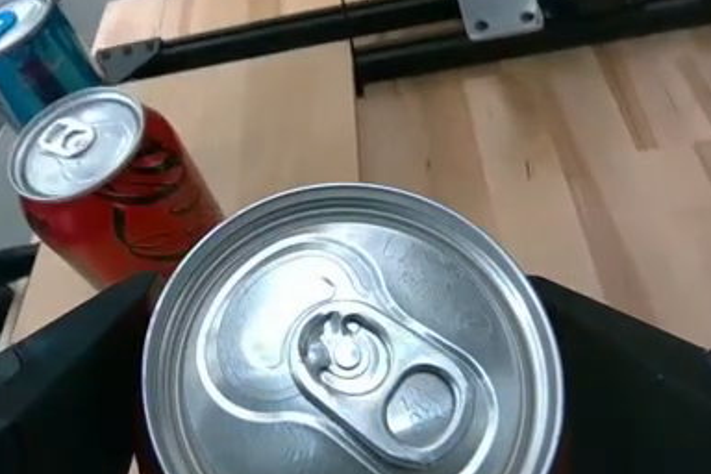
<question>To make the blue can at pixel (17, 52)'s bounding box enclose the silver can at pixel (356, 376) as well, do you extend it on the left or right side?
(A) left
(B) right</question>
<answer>B</answer>
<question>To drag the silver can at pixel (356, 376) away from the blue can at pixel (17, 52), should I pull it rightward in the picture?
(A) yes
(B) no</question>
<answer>A</answer>
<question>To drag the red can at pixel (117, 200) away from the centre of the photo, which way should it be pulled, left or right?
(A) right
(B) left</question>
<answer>B</answer>
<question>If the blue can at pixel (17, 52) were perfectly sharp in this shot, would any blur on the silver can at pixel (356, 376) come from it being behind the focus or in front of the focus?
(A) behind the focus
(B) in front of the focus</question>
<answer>B</answer>
